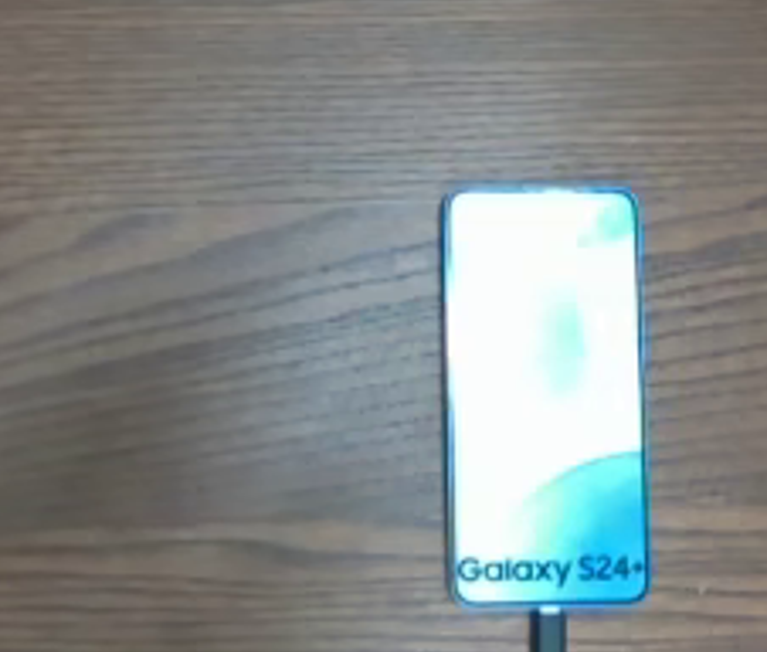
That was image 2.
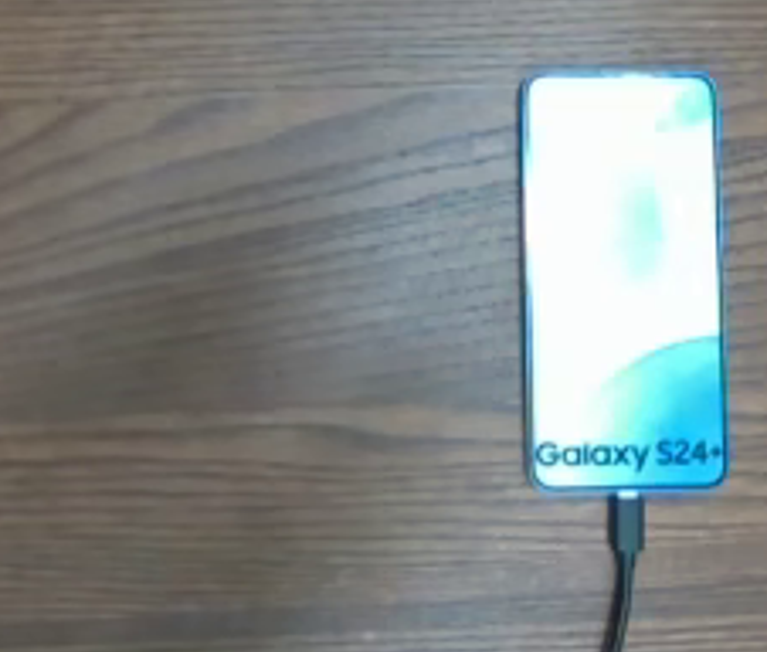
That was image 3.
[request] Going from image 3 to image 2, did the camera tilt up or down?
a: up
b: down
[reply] a
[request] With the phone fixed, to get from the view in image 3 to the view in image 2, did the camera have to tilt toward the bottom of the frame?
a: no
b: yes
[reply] a
